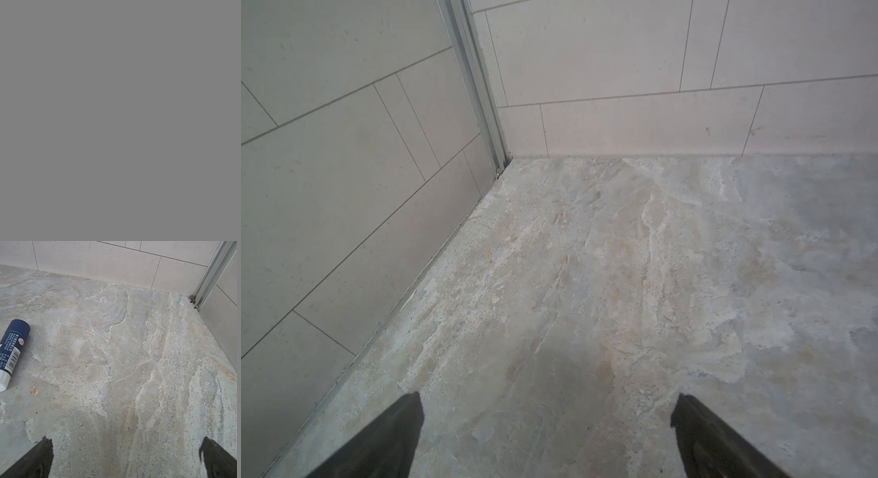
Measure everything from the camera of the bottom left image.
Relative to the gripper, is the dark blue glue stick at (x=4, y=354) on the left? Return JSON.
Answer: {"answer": true}
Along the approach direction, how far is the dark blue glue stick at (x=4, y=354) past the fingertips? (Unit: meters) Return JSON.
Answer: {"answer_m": 0.107}
